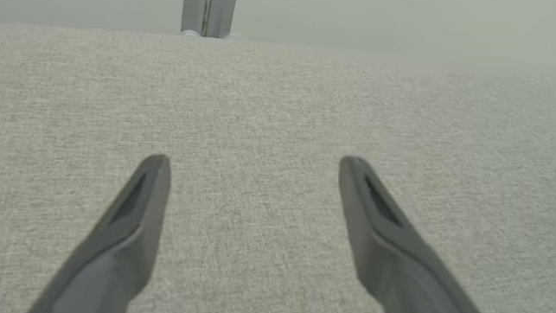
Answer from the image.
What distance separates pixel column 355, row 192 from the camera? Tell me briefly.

Pixel column 355, row 192 has a depth from the camera of 9.3cm.

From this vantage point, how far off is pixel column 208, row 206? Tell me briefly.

The distance from the camera to pixel column 208, row 206 is 18.4cm.

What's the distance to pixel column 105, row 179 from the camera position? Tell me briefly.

Measured from the camera, pixel column 105, row 179 is 18.0cm away.

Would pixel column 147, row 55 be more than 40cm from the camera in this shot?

no

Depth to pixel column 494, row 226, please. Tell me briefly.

Pixel column 494, row 226 is at a depth of 22.1cm.

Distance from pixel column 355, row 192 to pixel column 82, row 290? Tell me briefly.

The 3D distance between pixel column 82, row 290 and pixel column 355, row 192 comes to 5.7cm.

